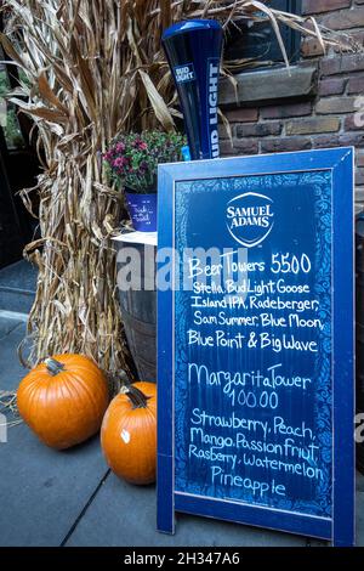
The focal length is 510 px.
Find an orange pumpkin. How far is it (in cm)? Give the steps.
Location: (131, 433)
Edge pixels: (130, 481), (135, 383)
Apparent size = √((135 - 130)² + (481 - 383)²) = 98 px
True size ≈ 32.5 cm
Distance = focal length × true size / apparent size = 510 × 32.5 / 98 = 169.1 cm
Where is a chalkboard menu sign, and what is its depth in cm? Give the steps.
Location: (256, 341)
Edge pixels: (256, 159), (256, 524)
Apparent size = 524 - 159 = 365 px
True size ≈ 105.9 cm
Distance = focal length × true size / apparent size = 510 × 105.9 / 365 = 148.0 cm
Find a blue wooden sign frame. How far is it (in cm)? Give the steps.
Location: (340, 349)
Edge pixels: (260, 524), (274, 156)
Apparent size = √((274 - 260)² + (524 - 156)²) = 368 px
True size ≈ 102.4 cm
Distance = focal length × true size / apparent size = 510 × 102.4 / 368 = 141.9 cm
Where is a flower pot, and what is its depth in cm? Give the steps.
Location: (142, 210)
Edge pixels: (134, 192), (149, 231)
Apparent size = √((149 - 134)² + (231 - 192)²) = 42 px
True size ≈ 15.0 cm
Distance = focal length × true size / apparent size = 510 × 15.0 / 42 = 182.1 cm
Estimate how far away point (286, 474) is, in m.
1.486
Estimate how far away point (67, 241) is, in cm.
213.5
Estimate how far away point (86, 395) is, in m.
1.880
